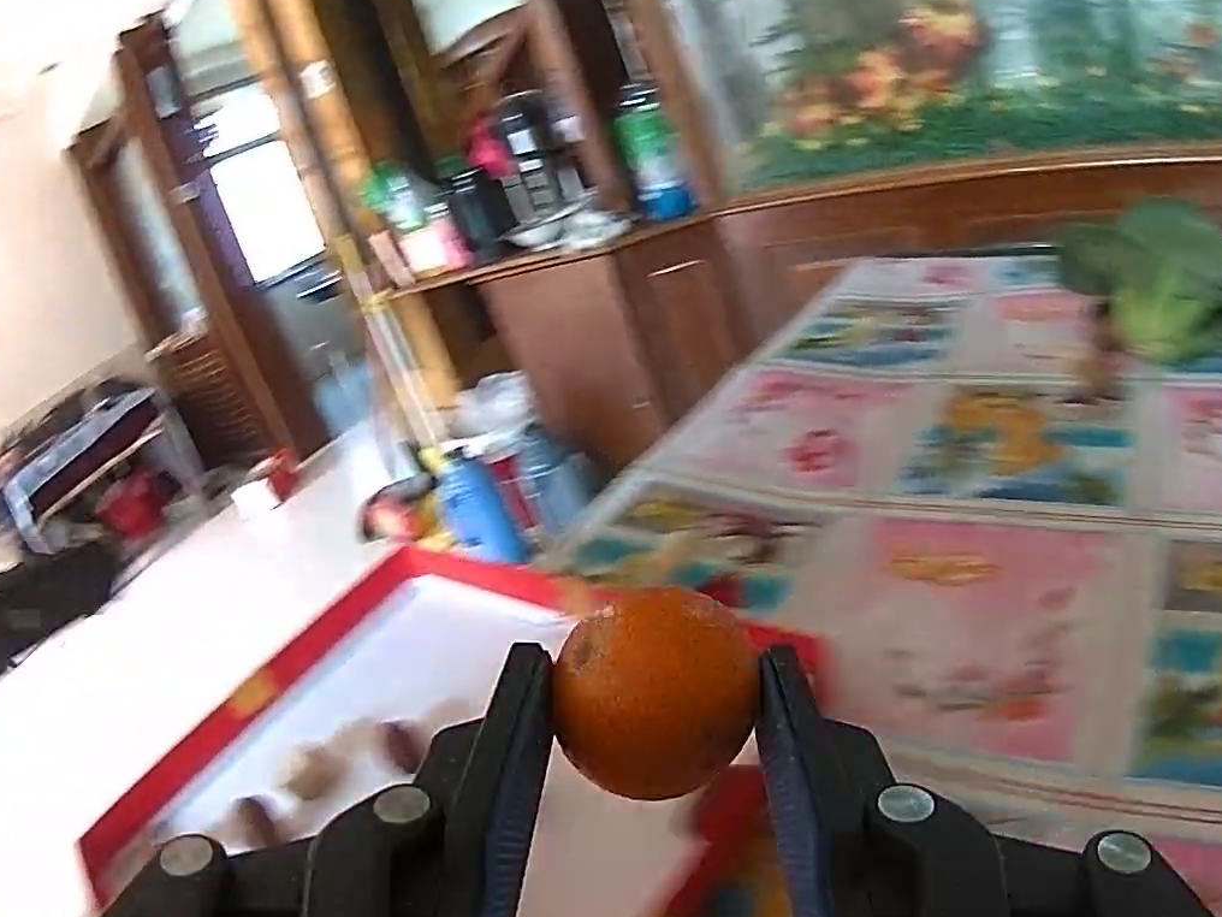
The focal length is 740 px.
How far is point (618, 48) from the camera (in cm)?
145.5
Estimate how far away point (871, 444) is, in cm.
40.6
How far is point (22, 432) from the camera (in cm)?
319.3
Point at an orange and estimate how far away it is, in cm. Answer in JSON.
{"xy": [658, 686], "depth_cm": 10.2}
